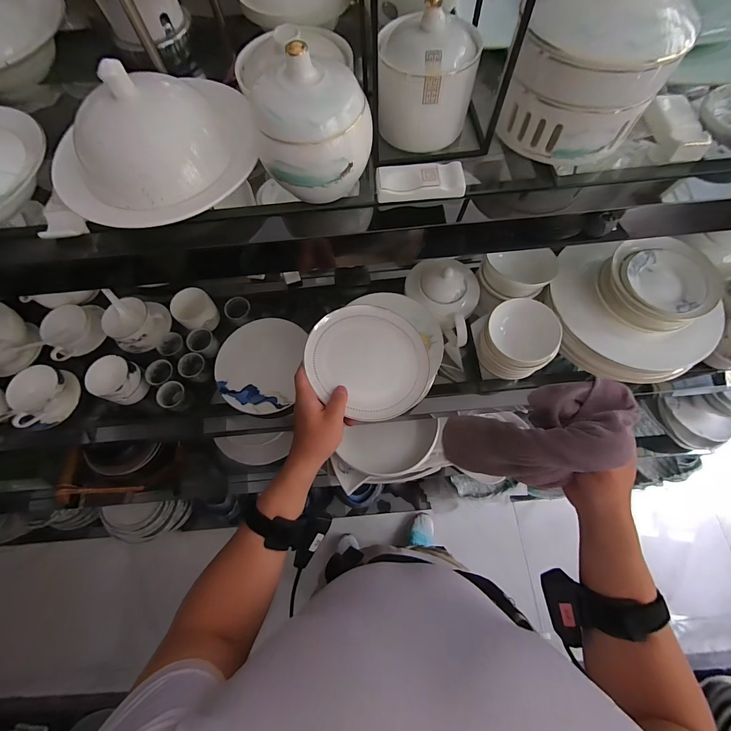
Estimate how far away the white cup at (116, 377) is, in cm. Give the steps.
Edge pixels: (83, 384), (148, 384)
True size ~ 11.7 cm
Size in the image = 148 - 83 = 65 px
Focal length ~ 340 px
Distance = focal length * true size / size in the image = 340 * 11.7 / 65 = 61.2 cm
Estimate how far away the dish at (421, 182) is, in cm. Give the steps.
Edge pixels: (376, 186), (465, 179)
True size ~ 8.7 cm
Size in the image = sqrt((465 - 376)**2 + (186 - 179)**2) = 89 px
Distance = focal length * true size / size in the image = 340 * 8.7 / 89 = 33.2 cm
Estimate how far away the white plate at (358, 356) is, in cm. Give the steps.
Edge pixels: (302, 363), (429, 363)
True size ~ 19.0 cm
Size in the image = 429 - 302 = 127 px
Distance = focal length * true size / size in the image = 340 * 19.0 / 127 = 50.9 cm
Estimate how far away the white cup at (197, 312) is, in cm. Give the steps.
Edge pixels: (169, 309), (218, 309)
True size ~ 9.4 cm
Size in the image = 218 - 169 = 49 px
Distance = focal length * true size / size in the image = 340 * 9.4 / 49 = 65.2 cm
